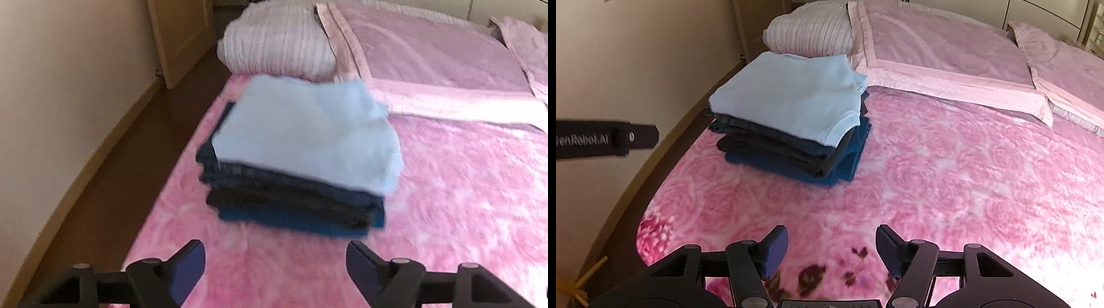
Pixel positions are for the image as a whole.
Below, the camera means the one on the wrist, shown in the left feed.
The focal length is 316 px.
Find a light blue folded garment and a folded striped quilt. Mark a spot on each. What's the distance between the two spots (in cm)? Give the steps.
Light blue folded garment: at (308, 129), depth ≈ 47.7 cm
Folded striped quilt: at (278, 40), depth ≈ 86.0 cm
Offset across the image ≈ 31.3 cm
Depth offset = 86.0 − 47.7 = 38.3 cm
Total distance = √(offset across the image² + depth offset²) = √(31.3² + 38.3²) = 49.5 cm
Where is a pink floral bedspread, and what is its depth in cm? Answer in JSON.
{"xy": [474, 204], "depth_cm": 60.3}
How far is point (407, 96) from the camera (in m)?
0.771
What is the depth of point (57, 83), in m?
1.116
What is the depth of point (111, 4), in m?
1.337
